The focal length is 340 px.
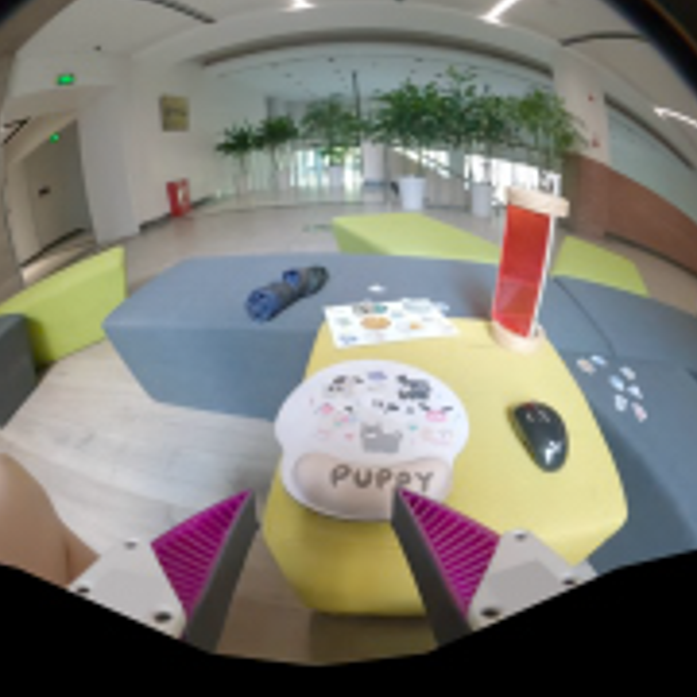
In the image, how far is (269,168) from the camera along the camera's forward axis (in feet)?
18.17

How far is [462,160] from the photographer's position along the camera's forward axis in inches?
167.56

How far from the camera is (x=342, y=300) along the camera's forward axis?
771mm

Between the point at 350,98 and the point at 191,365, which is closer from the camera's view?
the point at 191,365

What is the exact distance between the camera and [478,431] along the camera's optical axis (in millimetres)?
371

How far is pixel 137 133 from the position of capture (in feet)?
10.90

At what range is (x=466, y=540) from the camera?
99 millimetres

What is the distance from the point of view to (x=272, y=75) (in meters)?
4.90

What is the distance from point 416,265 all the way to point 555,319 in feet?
1.41

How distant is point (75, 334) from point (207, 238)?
6.941 ft

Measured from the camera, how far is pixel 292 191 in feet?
17.85

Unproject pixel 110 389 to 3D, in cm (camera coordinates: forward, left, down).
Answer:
(107.8, 92.4, 15.4)

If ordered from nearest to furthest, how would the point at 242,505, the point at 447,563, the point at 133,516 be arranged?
the point at 447,563 < the point at 242,505 < the point at 133,516

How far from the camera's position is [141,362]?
2.809 feet

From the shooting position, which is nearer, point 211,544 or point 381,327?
point 211,544

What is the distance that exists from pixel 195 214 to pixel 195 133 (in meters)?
1.75

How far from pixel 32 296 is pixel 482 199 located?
4.52 m

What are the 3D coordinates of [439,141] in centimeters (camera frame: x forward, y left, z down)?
(337.4, -113.4, -245.6)

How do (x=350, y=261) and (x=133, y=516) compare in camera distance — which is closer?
(x=133, y=516)

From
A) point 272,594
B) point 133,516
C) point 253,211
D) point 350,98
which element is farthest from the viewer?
point 350,98

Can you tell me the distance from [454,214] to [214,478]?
384.4 cm

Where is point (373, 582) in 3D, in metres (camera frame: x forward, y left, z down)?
(0.313, -0.034, 0.261)

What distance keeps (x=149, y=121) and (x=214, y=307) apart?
194.24 inches
